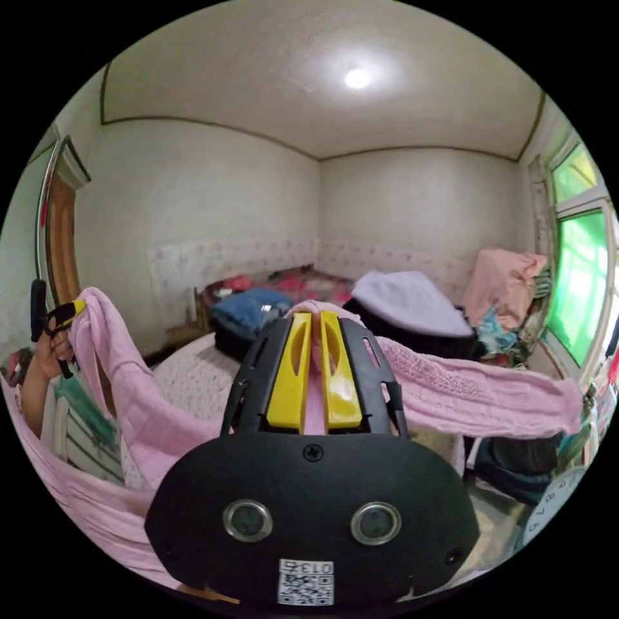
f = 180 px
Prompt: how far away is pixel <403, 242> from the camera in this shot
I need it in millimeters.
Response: Close to 2156 mm.

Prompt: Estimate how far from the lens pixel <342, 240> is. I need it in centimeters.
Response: I'd estimate 274.8 cm.

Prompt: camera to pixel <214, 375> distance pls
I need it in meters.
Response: 0.762 m, roughly.

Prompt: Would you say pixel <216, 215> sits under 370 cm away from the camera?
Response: yes

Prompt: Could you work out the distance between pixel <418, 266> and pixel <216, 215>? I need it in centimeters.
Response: That's roughly 262.0 cm.

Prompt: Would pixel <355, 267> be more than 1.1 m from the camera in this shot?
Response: yes

